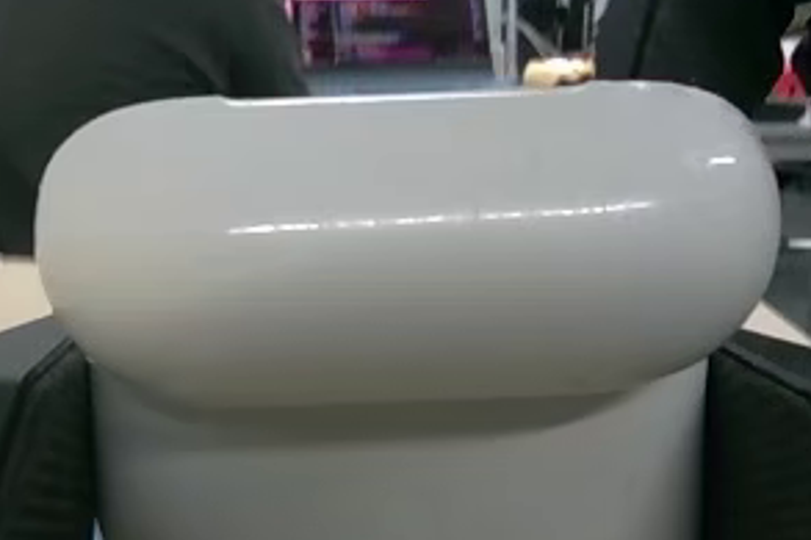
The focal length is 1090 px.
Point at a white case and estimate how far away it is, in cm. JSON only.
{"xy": [405, 358], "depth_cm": 7.7}
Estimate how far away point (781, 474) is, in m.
0.077
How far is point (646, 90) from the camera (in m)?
0.084
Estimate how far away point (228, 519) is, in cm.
8.6
